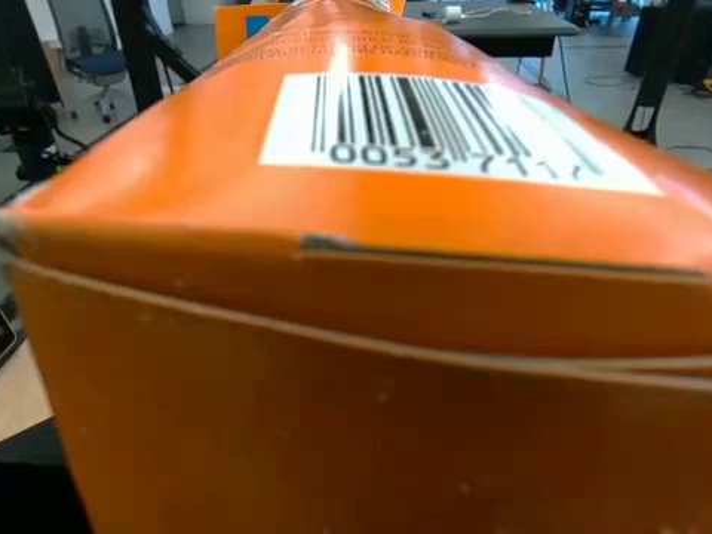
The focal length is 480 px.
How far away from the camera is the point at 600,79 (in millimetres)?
4567

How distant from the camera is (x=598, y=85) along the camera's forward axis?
4.385 m

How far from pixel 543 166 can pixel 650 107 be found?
3975mm

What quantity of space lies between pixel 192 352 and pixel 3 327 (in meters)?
0.526

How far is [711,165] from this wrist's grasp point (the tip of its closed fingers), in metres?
3.697

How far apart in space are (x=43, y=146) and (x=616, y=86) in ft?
15.397

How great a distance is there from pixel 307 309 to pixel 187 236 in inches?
0.48

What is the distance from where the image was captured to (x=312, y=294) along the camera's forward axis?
41 mm

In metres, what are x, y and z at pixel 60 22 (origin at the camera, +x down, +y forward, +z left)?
(-1.907, 3.563, 2.310)

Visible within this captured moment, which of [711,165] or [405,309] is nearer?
[405,309]

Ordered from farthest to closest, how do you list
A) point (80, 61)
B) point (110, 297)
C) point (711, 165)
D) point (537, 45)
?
point (80, 61), point (711, 165), point (537, 45), point (110, 297)

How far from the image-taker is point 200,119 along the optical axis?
6.2 cm

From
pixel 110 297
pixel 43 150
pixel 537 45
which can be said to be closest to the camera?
pixel 110 297

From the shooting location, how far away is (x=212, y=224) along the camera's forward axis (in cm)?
4.1

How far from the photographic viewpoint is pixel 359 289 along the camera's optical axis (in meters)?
0.041

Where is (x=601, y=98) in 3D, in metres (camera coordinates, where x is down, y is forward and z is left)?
(-1.365, 4.046, -1.983)

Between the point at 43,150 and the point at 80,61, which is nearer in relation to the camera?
the point at 43,150

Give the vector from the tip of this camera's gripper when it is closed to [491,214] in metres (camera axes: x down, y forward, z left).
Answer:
(-0.024, -0.062, -0.011)

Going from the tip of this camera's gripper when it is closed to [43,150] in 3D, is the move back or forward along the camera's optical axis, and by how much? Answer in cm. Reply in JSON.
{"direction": "forward", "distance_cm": 68.6}

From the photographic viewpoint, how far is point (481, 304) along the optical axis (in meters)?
0.042

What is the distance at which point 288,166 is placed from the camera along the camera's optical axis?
51 millimetres

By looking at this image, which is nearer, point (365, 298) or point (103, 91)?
point (365, 298)

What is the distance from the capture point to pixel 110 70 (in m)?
3.732

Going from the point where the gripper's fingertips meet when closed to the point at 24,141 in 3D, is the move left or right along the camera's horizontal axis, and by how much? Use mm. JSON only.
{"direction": "left", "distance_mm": 567}

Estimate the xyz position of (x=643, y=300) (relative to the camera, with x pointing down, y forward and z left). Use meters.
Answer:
(0.003, 0.043, -0.024)

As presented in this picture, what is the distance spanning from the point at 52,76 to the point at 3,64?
3.728 m

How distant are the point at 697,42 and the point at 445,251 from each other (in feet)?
17.735
